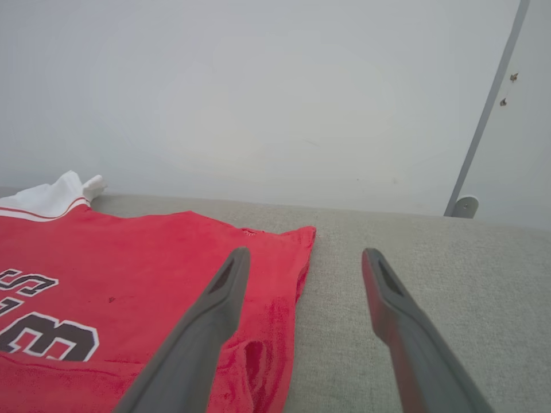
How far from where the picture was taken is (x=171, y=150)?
1.749 ft

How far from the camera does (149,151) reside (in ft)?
1.779

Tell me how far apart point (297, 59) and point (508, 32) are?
0.915 feet

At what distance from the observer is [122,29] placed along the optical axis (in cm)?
42.3

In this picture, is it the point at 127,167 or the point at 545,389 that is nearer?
the point at 545,389

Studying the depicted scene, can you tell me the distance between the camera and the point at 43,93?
513 millimetres

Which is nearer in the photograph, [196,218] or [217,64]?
[196,218]

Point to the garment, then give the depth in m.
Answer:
(136, 257), 0.287 m

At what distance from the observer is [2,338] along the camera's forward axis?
0.743 feet

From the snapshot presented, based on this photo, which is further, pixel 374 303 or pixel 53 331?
pixel 53 331

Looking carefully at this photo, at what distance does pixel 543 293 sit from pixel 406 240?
0.413 ft

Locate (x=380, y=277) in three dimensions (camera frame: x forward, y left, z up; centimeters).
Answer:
(8.6, -3.3, -2.2)

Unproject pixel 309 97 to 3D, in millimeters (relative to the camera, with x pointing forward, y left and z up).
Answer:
(428, -52, 166)

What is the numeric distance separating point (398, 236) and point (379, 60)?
0.818 feet

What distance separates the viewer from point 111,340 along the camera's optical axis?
216 mm

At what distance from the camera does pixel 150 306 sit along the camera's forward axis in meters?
0.238

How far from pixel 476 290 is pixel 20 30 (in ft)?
2.309

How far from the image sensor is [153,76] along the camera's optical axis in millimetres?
456

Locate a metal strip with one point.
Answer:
[485,114]
